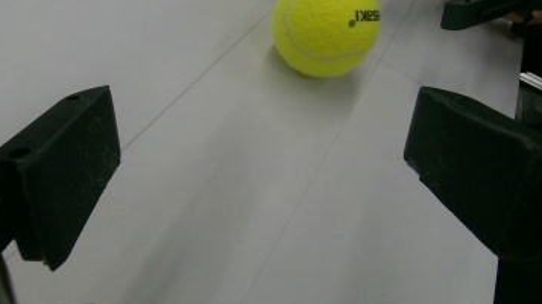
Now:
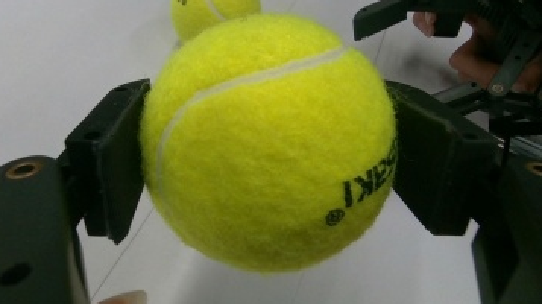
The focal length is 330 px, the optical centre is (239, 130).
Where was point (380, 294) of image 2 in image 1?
hidden
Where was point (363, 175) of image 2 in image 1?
moved
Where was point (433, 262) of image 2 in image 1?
hidden
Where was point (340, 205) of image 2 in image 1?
moved
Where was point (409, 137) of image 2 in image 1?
moved
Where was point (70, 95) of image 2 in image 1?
out of view
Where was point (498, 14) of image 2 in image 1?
out of view
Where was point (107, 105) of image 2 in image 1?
on the gripper
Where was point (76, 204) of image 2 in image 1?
on the gripper
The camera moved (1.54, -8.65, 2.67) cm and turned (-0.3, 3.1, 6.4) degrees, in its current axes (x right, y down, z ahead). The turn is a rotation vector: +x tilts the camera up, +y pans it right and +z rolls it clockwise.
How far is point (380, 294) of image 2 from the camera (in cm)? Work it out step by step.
Match in image 1: hidden, so can't triangulate
Depth by eye ≈ 18.4 cm
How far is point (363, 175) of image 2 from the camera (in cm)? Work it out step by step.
Match in image 1: it moved, so can't triangulate
Depth by eye ≈ 7.3 cm
